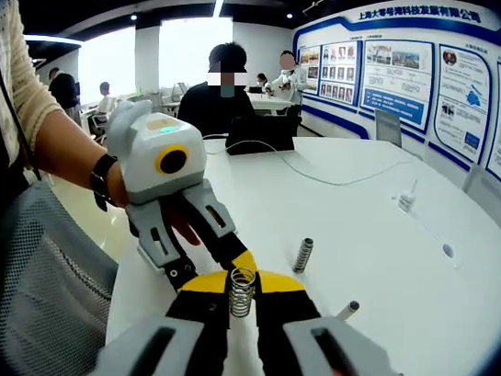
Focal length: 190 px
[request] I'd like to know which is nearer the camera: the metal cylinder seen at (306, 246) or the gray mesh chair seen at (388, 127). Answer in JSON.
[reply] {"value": "metal cylinder"}
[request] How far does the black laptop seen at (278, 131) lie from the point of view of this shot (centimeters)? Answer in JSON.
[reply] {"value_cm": 59.3}
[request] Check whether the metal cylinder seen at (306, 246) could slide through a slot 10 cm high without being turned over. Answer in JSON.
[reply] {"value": true}
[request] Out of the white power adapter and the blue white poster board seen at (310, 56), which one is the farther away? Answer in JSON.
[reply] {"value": "blue white poster board"}
